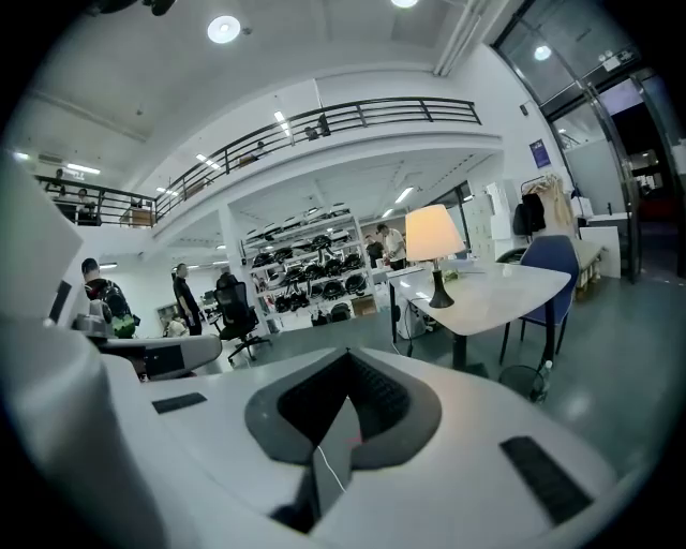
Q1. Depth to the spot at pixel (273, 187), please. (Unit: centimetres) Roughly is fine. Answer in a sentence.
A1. Looking through the camera, the spot at pixel (273, 187) is about 229 centimetres away.

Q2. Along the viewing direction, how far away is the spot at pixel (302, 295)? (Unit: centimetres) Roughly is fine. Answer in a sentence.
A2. Along the camera's viewing axis, the spot at pixel (302, 295) is 263 centimetres out.

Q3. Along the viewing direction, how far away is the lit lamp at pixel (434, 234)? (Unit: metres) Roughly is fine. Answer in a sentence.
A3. The camera sees the lit lamp at pixel (434, 234) at a depth of 0.48 metres.

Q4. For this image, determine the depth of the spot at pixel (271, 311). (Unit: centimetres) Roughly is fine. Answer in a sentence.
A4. The spot at pixel (271, 311) is at a depth of 274 centimetres.

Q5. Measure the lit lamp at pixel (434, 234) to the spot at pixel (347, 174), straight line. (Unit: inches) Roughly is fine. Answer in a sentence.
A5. In the real scene, the lit lamp at pixel (434, 234) and the spot at pixel (347, 174) are separated by 123 inches, point to point.

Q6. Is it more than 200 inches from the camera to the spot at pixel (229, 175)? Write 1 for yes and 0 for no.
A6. 0

